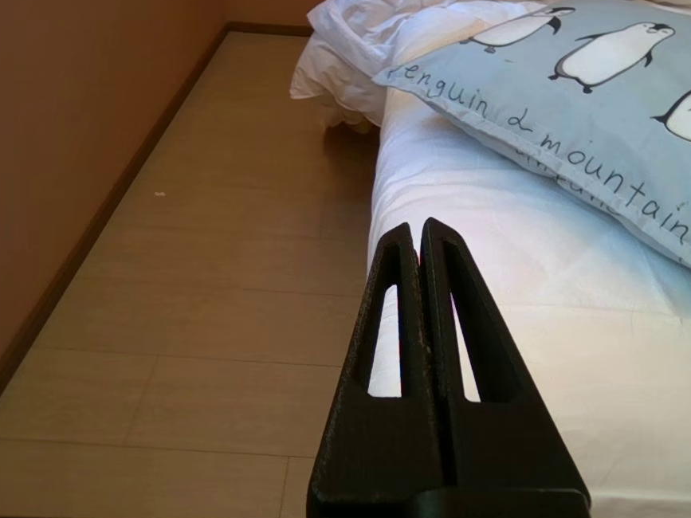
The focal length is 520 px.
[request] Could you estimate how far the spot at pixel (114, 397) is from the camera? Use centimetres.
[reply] About 102.7cm
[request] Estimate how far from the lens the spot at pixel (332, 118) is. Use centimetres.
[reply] About 162.9cm
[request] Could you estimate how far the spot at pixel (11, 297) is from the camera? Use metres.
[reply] About 1.062m
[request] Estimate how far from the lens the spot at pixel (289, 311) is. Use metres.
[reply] About 1.184m
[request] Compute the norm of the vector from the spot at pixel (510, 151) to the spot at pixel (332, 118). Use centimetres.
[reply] About 113.7cm
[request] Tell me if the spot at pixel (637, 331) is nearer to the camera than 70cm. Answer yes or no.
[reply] Yes
